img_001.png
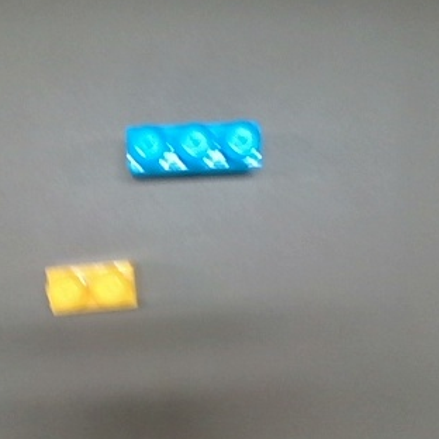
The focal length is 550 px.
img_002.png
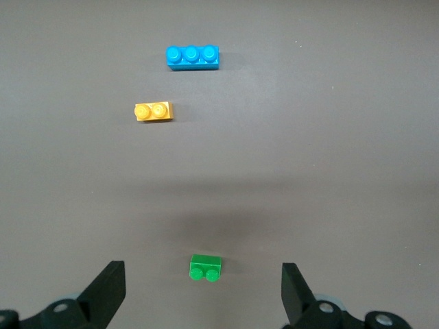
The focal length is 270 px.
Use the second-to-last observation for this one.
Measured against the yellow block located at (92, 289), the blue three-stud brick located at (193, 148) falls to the right in the image.
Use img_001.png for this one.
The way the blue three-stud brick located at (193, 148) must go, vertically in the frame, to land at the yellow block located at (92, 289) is down.
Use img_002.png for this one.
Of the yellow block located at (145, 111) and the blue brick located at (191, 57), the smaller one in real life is the yellow block.
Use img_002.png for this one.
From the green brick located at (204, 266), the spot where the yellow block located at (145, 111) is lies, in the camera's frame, 108 millimeters to the left, 308 millimeters up and 43 millimeters back.
